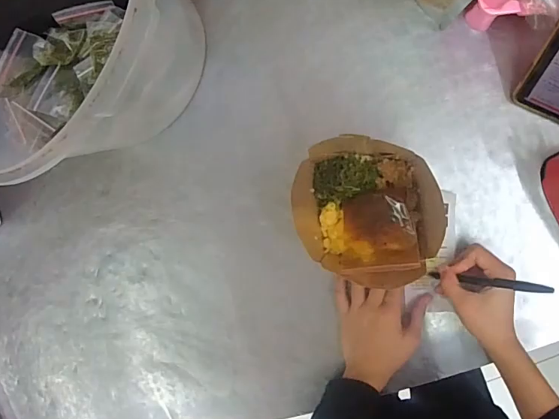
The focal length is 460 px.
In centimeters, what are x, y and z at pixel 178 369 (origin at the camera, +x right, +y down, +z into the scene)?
(-12.8, 18.6, 52.4)

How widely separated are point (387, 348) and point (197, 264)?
0.226m

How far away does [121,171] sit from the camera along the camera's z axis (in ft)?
1.722

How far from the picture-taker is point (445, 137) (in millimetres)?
459

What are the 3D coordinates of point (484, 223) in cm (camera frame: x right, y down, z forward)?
(21.5, 1.4, 45.2)

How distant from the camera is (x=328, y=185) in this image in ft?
1.443

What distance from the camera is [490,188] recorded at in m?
0.451

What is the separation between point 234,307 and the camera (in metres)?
0.510

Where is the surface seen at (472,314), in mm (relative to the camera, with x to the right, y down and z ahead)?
(183, 102, 408)

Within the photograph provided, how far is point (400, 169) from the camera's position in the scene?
425 mm

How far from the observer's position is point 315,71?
0.479m

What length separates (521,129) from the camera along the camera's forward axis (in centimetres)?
44.3

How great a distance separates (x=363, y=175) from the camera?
16.81 inches

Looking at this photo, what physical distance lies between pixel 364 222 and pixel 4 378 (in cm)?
57.3

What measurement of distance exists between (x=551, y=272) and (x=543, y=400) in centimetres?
15.3
